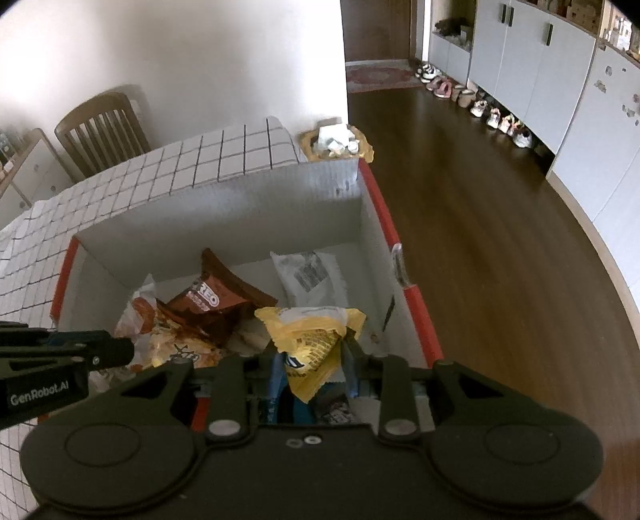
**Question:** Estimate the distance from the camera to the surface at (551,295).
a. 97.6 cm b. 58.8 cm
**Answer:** a. 97.6 cm

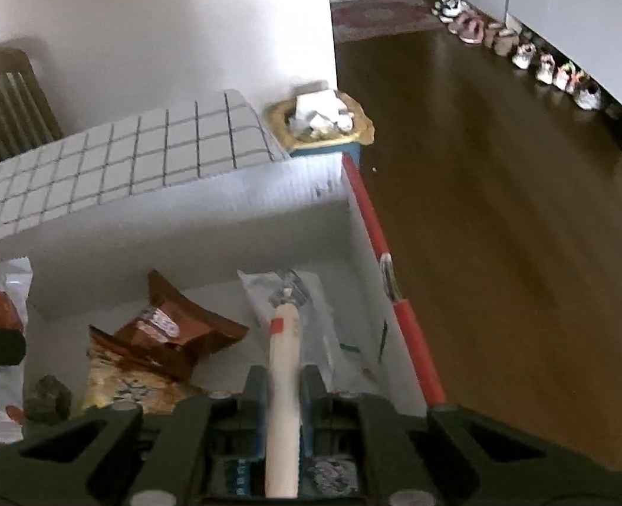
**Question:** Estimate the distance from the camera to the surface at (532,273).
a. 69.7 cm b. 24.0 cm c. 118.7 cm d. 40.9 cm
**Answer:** c. 118.7 cm

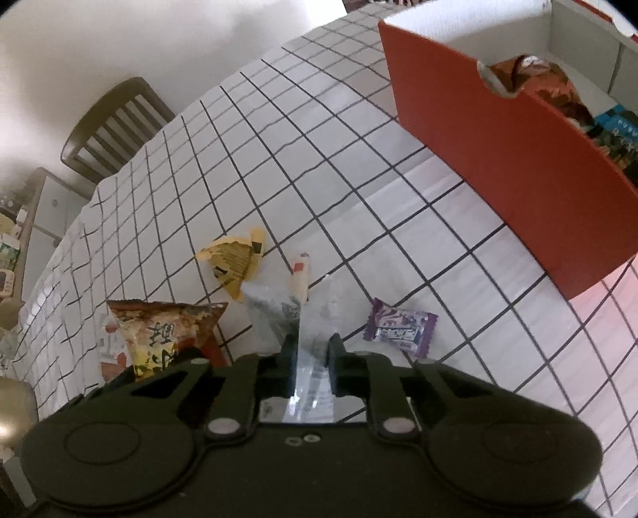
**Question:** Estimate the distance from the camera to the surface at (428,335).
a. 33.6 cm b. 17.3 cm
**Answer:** b. 17.3 cm

